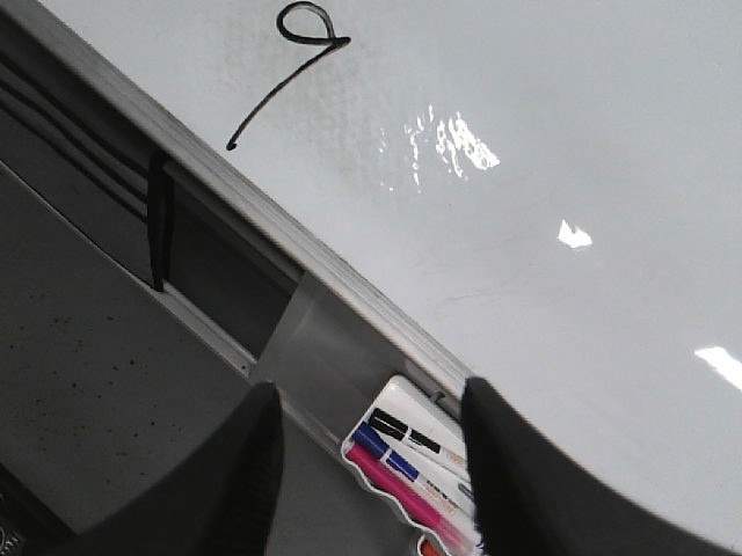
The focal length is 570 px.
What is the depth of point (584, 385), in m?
0.33
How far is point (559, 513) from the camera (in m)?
0.07
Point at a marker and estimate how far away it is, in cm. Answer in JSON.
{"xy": [366, 437], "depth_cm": 45.8}
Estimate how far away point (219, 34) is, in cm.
33.0
